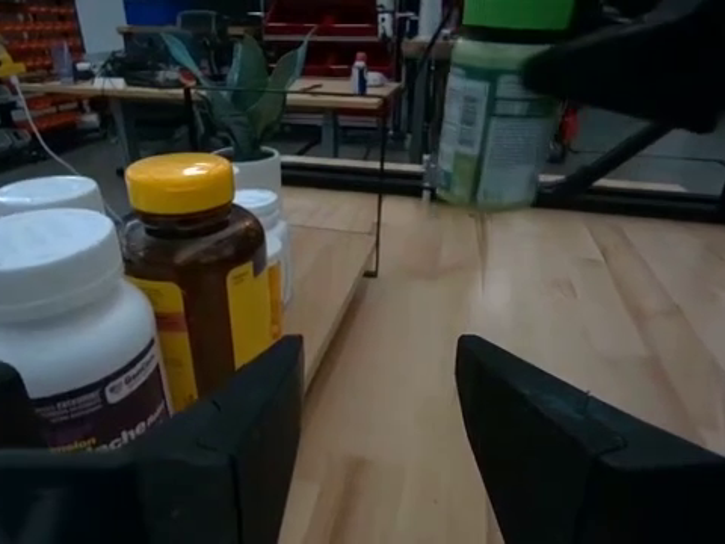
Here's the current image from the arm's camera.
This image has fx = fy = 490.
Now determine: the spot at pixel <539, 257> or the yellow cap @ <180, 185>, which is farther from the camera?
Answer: spot at pixel <539, 257>
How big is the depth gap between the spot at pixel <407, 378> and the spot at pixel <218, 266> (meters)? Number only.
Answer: 0.160
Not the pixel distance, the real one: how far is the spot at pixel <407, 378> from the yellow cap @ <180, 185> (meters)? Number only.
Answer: 0.234
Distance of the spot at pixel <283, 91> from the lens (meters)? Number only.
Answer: 0.632
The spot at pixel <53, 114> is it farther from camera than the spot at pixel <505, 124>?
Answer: Yes.
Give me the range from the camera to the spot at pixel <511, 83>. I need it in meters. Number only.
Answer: 0.197
